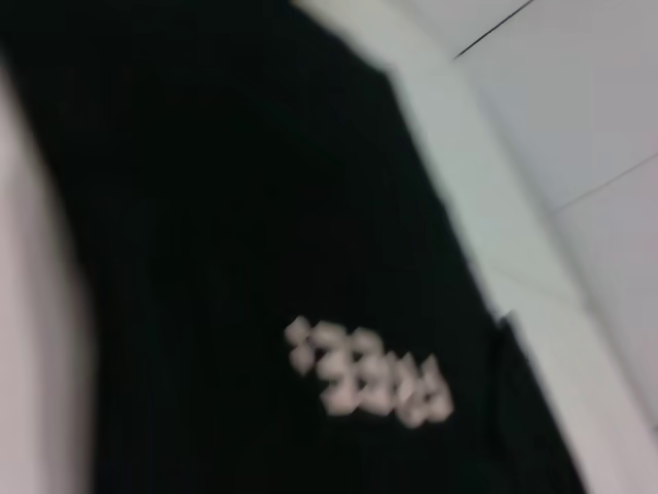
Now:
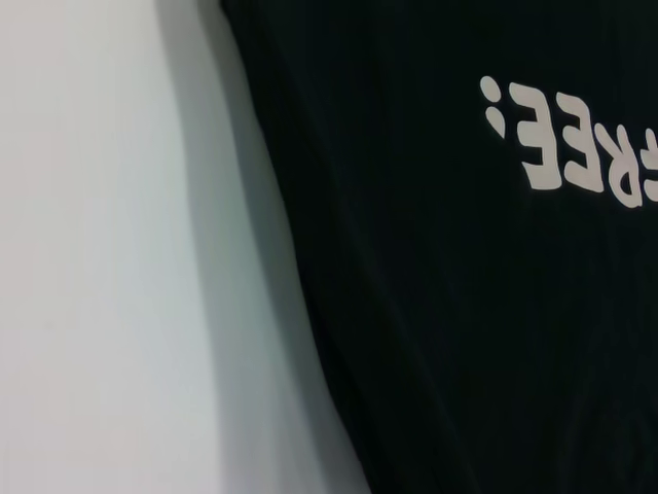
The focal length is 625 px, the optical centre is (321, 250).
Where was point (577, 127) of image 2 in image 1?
[371, 356]
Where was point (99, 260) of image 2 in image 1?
out of view
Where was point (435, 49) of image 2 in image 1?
[257, 295]
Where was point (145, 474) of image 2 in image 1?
out of view
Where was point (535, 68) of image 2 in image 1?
[337, 309]
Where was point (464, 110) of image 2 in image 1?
[280, 344]
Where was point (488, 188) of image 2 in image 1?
[300, 409]
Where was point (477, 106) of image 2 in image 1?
[291, 340]
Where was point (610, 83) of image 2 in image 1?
[396, 321]
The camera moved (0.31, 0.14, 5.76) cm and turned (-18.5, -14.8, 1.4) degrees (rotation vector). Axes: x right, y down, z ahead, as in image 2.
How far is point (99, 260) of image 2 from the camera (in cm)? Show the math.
Same point in image 1: out of view, so can't triangulate
Depth by eye: about 17.8 cm
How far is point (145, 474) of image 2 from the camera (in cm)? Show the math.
Same point in image 1: out of view, so can't triangulate
Depth by eye: about 16.9 cm
